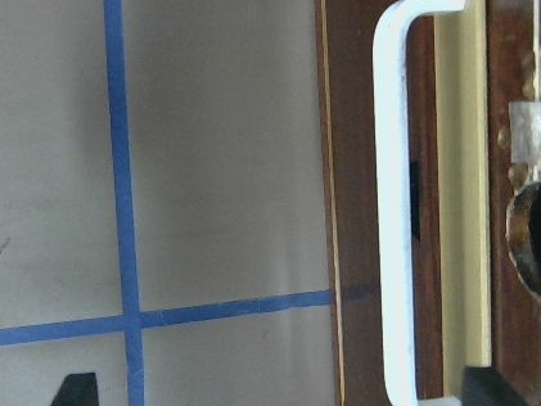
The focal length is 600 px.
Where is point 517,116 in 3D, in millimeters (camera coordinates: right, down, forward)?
(81, -29, 200)

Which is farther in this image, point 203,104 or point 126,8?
point 203,104

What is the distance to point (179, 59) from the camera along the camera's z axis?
34.6 centimetres

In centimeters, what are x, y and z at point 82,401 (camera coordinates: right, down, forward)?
(-4.2, 4.4, 13.2)

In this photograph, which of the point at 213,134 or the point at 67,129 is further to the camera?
the point at 213,134

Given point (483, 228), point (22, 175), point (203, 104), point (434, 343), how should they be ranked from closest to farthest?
point (483, 228)
point (434, 343)
point (22, 175)
point (203, 104)

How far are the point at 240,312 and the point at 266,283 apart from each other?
0.081 feet

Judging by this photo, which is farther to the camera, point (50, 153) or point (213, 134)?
point (213, 134)

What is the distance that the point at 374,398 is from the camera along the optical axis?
35.6cm

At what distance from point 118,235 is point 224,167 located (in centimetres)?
7.5

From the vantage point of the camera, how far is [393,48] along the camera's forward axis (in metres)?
0.22

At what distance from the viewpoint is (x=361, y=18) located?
0.31 meters

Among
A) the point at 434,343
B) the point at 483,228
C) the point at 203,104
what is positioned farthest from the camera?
the point at 203,104

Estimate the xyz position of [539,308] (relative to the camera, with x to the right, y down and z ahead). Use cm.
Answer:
(8.7, 3.4, 20.3)

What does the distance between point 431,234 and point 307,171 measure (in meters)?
0.14

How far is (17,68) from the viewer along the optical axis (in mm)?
320

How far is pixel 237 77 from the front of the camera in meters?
0.36

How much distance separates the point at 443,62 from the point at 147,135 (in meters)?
0.18

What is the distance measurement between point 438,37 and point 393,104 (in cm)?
3.5

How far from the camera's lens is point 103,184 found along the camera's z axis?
34.3 centimetres

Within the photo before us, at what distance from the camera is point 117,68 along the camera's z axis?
336mm

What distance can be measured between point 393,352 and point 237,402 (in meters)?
0.18

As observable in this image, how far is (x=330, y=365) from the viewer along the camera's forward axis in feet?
1.33
